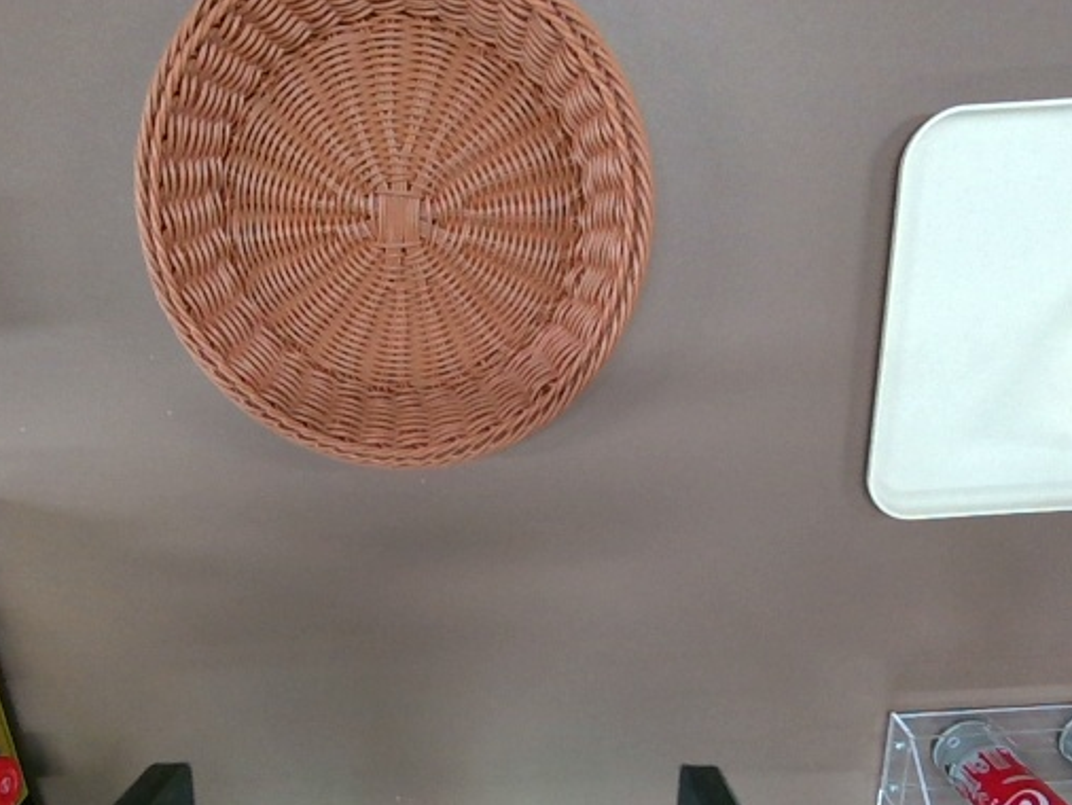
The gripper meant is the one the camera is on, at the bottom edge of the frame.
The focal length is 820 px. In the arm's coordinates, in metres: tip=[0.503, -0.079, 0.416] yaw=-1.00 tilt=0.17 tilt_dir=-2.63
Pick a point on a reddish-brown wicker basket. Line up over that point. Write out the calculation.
Reddish-brown wicker basket: at (397, 187)
Spot straight below the gripper: (486, 393)
Error right in the image ≈ -0.053 m
Error up in the image ≈ 0.127 m
Image right, in the arm's axes = (cos(yaw), sin(yaw)) = (cos(-1.00), sin(-1.00)) = (0.540, -0.841)
Image up, in the arm's axes = (-sin(yaw), cos(yaw)) = (0.841, 0.540)
Move = error right × image right + error up × image up = -0.053 × (0.540, -0.841) + 0.127 × (0.841, 0.540) = (0.078, 0.113) m
New position = tip + move = (0.503, -0.079) + (0.078, 0.113) = (0.581, 0.034) m
Distance to move = √(0.078² + 0.113²) = 0.137 m
Lined up already (within 0.02 m)? 0.137 ≥ 0.02, so no
